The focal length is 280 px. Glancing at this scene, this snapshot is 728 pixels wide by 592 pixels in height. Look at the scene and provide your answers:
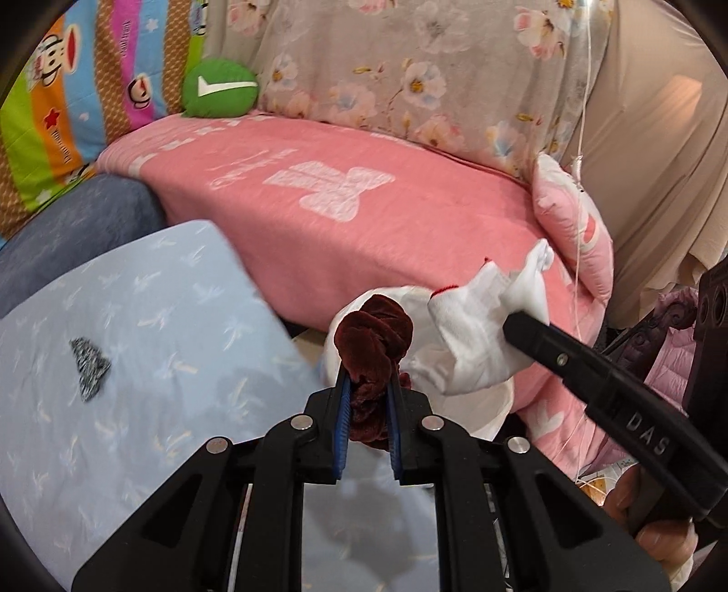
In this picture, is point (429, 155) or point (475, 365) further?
point (429, 155)

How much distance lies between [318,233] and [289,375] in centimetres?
24.1

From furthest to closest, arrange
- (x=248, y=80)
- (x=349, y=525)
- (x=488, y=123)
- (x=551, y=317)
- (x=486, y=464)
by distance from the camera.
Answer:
(x=248, y=80) → (x=488, y=123) → (x=551, y=317) → (x=349, y=525) → (x=486, y=464)

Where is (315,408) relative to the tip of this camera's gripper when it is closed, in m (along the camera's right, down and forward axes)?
(-0.018, 0.001, -0.046)

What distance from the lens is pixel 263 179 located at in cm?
51.4

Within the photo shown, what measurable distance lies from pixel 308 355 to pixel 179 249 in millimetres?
342

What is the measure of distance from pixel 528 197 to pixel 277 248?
806 mm

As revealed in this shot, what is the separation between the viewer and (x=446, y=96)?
731mm

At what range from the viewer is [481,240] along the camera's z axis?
0.522m

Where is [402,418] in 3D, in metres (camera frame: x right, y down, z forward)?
(0.010, 0.037, 0.079)

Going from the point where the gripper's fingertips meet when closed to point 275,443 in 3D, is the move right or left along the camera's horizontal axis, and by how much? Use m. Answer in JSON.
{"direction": "left", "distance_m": 0.025}

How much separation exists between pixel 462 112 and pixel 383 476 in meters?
0.992

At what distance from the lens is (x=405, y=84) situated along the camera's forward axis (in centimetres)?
74.8

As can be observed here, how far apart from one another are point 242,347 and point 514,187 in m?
0.934

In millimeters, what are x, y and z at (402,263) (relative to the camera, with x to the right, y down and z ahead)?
(50, -52, 431)

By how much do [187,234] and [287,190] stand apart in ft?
0.688

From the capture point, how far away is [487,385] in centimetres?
14.3

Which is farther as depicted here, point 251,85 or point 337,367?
point 251,85

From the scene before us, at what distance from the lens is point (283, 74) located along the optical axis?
821 millimetres

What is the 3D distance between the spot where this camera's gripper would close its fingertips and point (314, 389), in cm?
18.7

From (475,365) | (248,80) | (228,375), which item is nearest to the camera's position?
(475,365)

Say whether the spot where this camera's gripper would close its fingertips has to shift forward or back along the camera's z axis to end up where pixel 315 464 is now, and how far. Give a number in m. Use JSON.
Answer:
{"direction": "back", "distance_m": 0.067}

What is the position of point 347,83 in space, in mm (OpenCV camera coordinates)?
(-83, -786, 804)

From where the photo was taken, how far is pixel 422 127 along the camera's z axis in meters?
0.853

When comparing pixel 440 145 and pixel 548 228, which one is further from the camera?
pixel 440 145

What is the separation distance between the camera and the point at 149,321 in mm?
290

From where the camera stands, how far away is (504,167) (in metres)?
0.830
